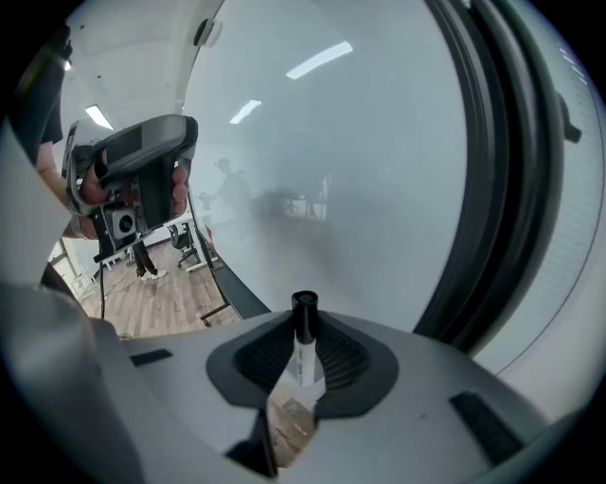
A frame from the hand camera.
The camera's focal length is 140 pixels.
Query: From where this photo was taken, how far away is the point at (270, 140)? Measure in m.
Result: 0.123
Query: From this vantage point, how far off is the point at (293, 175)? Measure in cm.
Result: 11.8
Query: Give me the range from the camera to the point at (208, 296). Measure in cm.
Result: 160.7
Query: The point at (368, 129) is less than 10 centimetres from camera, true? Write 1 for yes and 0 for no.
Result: 1
